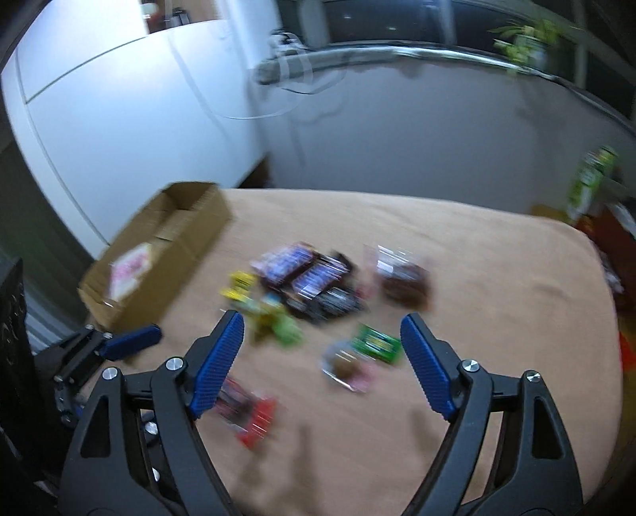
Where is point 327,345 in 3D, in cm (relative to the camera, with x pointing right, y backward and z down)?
(0.6, -20.9, 8.6)

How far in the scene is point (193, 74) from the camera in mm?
425

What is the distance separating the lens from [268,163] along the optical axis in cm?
85.5

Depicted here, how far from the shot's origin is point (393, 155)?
67.6 centimetres

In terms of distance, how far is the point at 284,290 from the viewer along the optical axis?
24.3 cm

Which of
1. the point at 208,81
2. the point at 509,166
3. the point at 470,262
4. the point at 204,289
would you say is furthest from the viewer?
the point at 509,166

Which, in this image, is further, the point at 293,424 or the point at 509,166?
the point at 509,166

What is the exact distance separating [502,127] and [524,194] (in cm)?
25.0

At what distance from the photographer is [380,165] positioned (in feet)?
2.349

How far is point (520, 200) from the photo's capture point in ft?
1.950

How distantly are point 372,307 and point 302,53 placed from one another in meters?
0.685

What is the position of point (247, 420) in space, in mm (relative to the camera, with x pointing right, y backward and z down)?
(-61, -162, 143)

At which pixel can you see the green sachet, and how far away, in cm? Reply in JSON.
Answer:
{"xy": [376, 343], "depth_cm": 19.9}

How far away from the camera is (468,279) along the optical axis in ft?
0.732

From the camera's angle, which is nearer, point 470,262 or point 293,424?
point 293,424

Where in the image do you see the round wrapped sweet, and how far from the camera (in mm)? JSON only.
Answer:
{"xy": [348, 367], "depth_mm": 181}

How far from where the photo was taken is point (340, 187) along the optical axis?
835 mm

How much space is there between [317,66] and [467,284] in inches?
25.57

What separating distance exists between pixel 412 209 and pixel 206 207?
273mm
